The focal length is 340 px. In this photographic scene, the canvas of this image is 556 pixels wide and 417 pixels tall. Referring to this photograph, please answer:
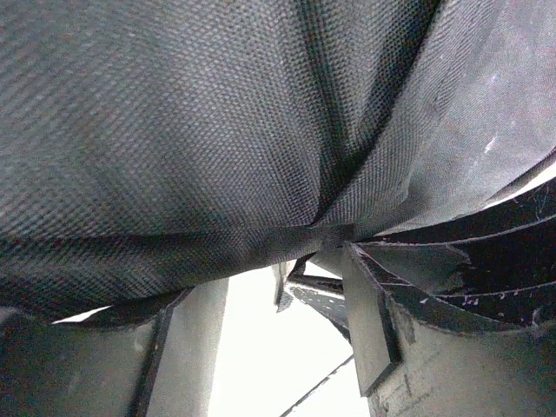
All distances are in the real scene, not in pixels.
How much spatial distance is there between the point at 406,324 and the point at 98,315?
0.066 metres

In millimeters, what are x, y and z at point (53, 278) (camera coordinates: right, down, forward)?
(-50, 15, 74)

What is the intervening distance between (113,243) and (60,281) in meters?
0.013

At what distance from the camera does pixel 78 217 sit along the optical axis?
0.065 metres

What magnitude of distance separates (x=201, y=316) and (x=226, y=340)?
0.078 m

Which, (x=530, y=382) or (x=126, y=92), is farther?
(x=126, y=92)

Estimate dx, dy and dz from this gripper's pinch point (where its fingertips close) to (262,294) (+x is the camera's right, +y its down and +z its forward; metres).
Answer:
(-0.011, 0.026, 0.031)

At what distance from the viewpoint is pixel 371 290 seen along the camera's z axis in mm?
98

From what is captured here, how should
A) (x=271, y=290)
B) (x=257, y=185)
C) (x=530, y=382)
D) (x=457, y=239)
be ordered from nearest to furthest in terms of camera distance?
(x=530, y=382), (x=257, y=185), (x=457, y=239), (x=271, y=290)

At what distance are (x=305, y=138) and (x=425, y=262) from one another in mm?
97

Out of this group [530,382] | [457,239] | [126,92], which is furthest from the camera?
[457,239]

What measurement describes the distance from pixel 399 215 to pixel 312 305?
62 millimetres

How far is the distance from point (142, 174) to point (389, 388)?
7.6cm

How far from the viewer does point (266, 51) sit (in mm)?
73

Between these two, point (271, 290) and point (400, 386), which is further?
point (271, 290)

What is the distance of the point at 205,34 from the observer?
6.7cm

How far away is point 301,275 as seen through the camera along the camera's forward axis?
165mm

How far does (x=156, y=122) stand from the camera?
67 millimetres

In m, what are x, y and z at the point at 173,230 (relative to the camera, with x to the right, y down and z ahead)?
(-0.026, 0.005, 0.081)

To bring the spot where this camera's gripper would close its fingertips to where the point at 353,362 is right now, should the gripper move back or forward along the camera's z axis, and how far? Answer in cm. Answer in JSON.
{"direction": "forward", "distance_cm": 11.3}

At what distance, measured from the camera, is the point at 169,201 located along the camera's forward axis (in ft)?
0.250

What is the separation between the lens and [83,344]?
0.047 meters

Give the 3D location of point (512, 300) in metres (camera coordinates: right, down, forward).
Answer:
(0.072, 0.028, 0.105)

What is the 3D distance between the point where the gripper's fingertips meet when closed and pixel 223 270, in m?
0.047

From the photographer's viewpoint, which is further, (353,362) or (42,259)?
(353,362)

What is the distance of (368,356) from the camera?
10.2cm

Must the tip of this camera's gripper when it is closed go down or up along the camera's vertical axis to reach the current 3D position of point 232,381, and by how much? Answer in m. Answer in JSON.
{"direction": "down", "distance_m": 0.075}
